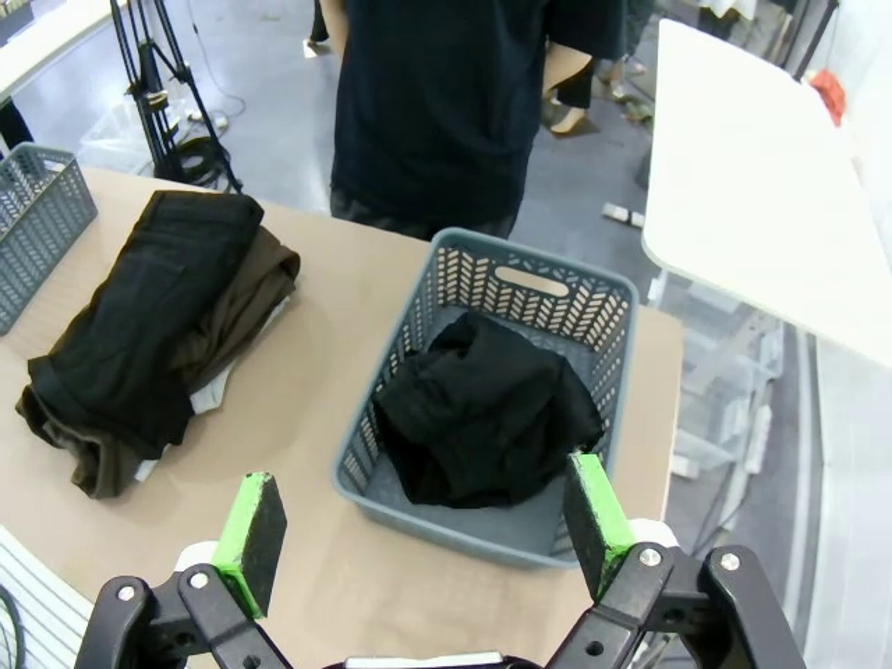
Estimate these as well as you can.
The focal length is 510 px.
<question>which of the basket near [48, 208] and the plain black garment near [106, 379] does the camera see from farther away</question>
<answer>The basket</answer>
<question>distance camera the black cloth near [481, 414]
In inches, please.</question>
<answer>17 inches</answer>
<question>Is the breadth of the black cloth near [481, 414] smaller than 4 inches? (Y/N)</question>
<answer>N</answer>
